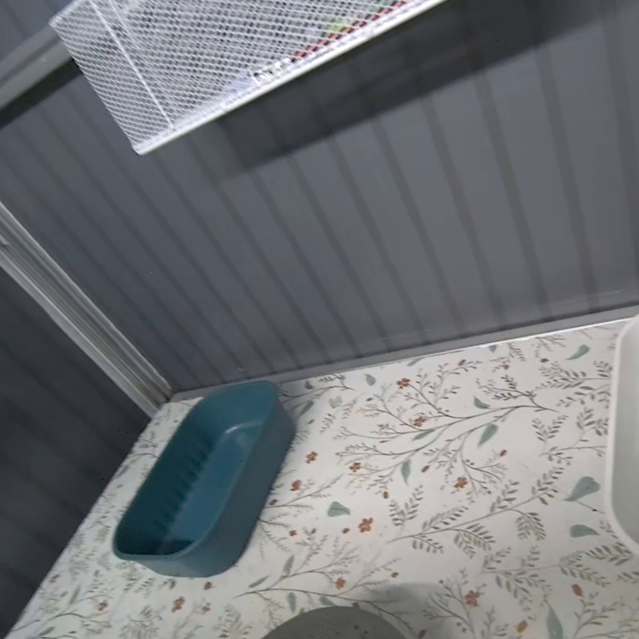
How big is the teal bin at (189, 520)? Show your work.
Physical span ≈ 25.0 cm
Opposite edges: (161, 572), (270, 383)
Apparent span = √((270 − 161)² + (572 − 383)²) = 218 px
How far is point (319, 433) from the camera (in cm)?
66.2
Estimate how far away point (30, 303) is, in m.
0.791
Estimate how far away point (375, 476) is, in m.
0.570
